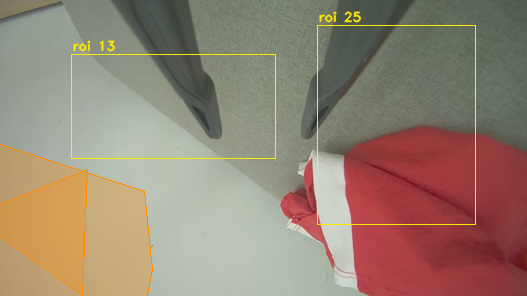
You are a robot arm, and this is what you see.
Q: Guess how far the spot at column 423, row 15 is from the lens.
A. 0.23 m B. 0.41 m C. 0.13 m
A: C.
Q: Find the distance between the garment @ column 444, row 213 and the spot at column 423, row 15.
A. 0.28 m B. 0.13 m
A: B.
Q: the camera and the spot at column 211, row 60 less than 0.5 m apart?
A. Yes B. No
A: A.
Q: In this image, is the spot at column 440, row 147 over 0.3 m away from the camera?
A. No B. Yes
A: A.
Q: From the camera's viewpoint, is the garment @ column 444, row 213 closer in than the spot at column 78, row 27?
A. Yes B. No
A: A.
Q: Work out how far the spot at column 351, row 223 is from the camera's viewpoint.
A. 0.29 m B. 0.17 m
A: B.
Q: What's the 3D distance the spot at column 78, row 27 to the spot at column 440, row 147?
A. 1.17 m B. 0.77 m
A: B.
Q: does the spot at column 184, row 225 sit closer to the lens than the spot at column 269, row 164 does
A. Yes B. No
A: B.
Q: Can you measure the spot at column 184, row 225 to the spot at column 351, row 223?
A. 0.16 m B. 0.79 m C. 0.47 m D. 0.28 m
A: C.
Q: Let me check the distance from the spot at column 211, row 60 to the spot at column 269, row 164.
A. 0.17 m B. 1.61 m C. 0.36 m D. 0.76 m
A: A.
